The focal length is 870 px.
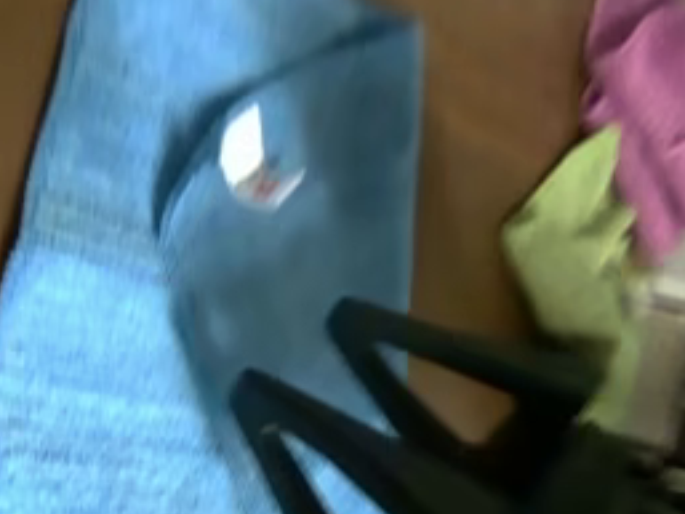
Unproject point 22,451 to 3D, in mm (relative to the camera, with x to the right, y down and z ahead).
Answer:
(-89, 54, 230)

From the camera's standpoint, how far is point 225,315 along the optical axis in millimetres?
293

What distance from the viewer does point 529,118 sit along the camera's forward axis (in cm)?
48.5

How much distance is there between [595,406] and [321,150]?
0.453 ft

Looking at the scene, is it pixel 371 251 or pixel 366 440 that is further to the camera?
pixel 371 251

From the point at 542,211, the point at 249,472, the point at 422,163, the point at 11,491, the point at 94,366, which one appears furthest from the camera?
the point at 542,211

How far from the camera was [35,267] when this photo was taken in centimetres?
23.1

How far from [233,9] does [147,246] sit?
3.44 inches

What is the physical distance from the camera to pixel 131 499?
0.264m

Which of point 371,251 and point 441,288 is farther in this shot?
point 441,288

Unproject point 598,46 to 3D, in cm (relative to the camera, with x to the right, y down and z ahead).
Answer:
(14.6, -12.3, 53.2)

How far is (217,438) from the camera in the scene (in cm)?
29.5

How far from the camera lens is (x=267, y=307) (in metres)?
0.309

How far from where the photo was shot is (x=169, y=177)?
0.272m

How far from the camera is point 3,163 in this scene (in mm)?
224

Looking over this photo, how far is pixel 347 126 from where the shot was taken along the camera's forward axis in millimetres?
334

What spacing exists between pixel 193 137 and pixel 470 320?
0.212 metres

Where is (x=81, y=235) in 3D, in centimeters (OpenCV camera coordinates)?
(-7.6, -0.6, 24.3)

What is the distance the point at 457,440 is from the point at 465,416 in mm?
158

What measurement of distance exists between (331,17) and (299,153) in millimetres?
57

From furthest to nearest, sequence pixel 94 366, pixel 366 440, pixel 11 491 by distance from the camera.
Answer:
pixel 94 366, pixel 11 491, pixel 366 440

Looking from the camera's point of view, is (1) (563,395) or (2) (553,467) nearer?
(2) (553,467)

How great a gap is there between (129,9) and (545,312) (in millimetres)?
298
